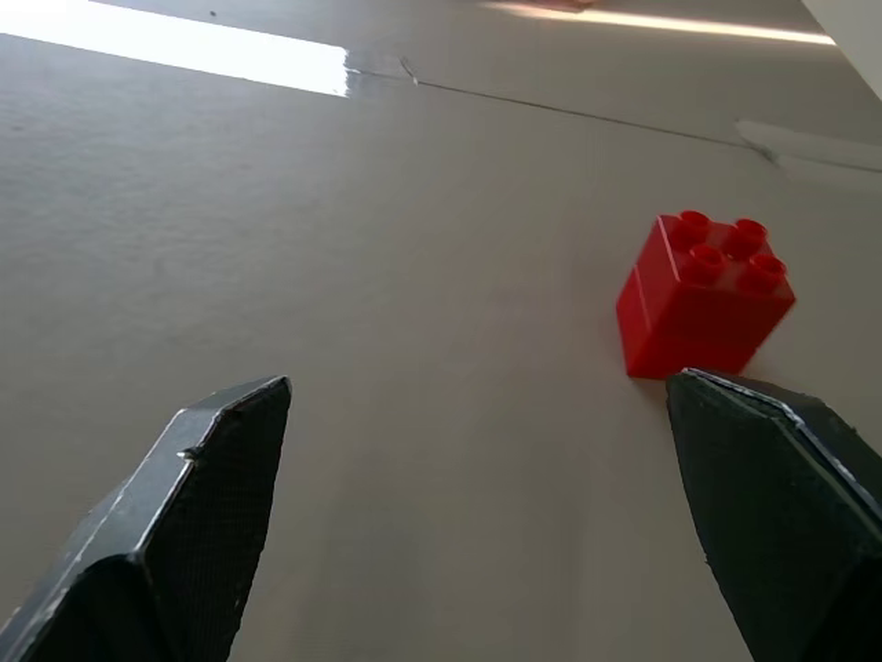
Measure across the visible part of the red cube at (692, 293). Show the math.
True span ≈ 4.9 cm
Opposite edges: (618, 300), (790, 284)
Span in pixels = √((790 - 618)² + (300 - 284)²) = 173 px
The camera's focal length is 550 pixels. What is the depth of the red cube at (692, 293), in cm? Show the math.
Distance from the camera = focal length · true span / span in pixels = 550 · 4.9 / 173 = 15.6 cm
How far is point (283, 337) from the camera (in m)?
0.162
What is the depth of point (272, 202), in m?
0.207
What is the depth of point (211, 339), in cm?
15.9
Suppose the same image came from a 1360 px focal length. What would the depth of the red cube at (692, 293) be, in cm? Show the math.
Distance from the camera = focal length · true span / span in pixels = 1360 · 4.9 / 173 = 38.5 cm
